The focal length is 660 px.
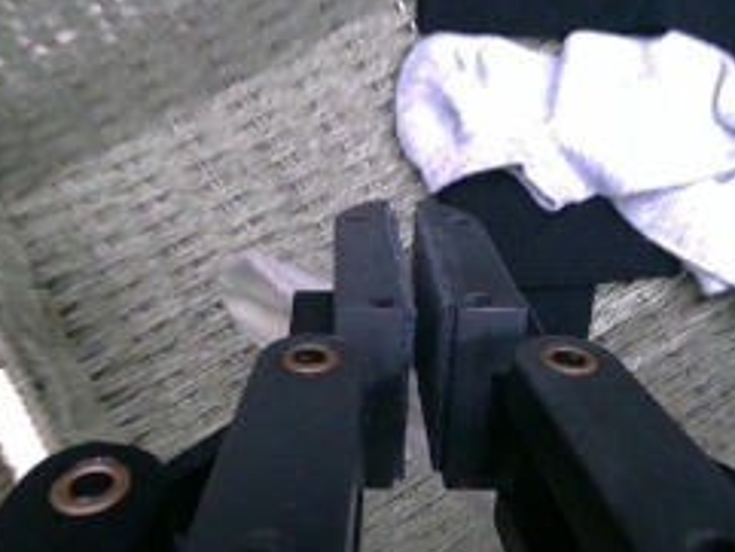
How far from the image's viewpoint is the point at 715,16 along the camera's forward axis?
0.928 ft

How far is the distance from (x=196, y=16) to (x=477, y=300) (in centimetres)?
23.3

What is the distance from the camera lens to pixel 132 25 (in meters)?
0.26

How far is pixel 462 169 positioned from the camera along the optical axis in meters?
0.26

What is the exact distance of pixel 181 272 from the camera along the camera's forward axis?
0.26 metres

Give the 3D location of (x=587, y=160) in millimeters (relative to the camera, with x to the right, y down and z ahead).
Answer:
(84, -45, 254)

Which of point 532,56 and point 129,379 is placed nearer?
point 129,379

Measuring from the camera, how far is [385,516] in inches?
10.05

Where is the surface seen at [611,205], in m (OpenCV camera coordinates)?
(0.098, -0.028, 0.265)

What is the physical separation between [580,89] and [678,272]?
0.08 metres

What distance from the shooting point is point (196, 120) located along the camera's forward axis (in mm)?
268

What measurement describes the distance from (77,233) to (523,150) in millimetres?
177

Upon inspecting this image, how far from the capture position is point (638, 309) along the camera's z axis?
0.27m

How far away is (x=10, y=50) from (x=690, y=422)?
29.6 centimetres

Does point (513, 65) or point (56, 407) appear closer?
point (56, 407)

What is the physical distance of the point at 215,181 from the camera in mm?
267

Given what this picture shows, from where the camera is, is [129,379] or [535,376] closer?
[535,376]

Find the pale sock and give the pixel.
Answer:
[263, 294]
